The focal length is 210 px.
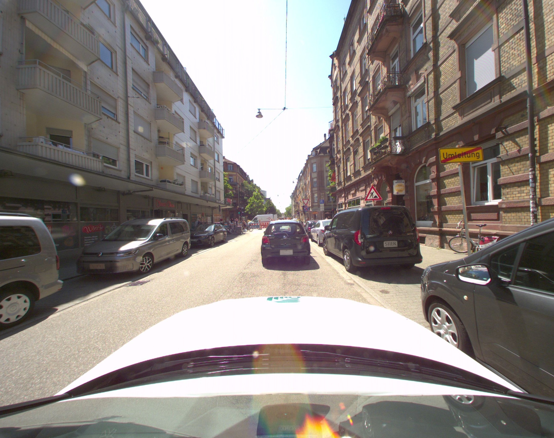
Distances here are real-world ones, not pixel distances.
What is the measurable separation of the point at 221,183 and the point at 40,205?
20183 millimetres

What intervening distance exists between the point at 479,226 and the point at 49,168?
11682 mm

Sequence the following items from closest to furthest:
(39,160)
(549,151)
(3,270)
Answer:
(3,270), (549,151), (39,160)

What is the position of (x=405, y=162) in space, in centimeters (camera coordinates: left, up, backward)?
(-650, 287, -1082)

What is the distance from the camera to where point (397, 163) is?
36.8 ft

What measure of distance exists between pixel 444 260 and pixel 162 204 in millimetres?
18218

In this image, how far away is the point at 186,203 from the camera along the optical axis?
2091 cm

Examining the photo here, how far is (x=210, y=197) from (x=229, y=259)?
17502 mm

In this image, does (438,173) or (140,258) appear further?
(438,173)

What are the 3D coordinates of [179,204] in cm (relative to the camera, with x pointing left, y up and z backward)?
(954, 118, -1944)

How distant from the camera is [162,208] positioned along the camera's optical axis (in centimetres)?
1656

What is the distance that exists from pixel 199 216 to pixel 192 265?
1736 centimetres

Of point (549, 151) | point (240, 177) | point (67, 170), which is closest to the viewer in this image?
point (549, 151)

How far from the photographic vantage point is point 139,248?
6699mm

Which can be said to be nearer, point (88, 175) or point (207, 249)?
point (88, 175)

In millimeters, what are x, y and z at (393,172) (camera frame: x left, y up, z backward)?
(-6568, 2605, -12094)

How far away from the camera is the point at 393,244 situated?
558cm

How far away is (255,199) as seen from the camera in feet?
180

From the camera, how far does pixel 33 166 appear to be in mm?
7092

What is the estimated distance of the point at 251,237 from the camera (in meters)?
19.6

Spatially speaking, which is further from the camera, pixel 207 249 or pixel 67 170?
pixel 207 249

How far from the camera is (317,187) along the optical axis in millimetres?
47967

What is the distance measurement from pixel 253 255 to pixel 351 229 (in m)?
4.77
